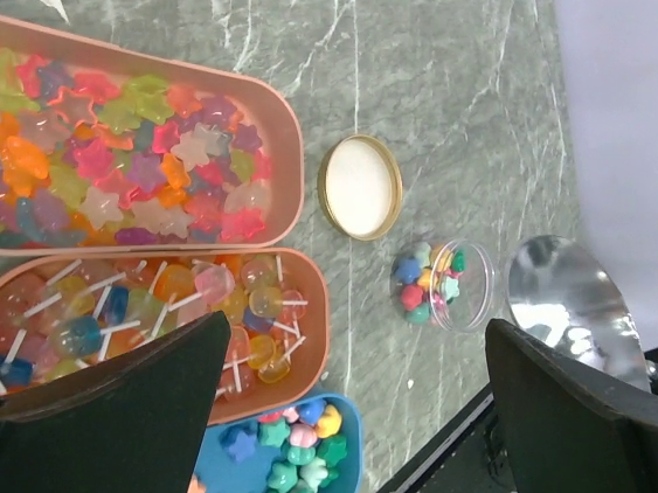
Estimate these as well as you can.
Compared with the jaws, the metal spoon at <567, 304> is off to the right.
The pale pink tray at <269, 111> is positioned to the gripper's left.
Looking down the gripper's axis, the fingertips are behind the metal spoon at <567, 304> by 4.2 cm.
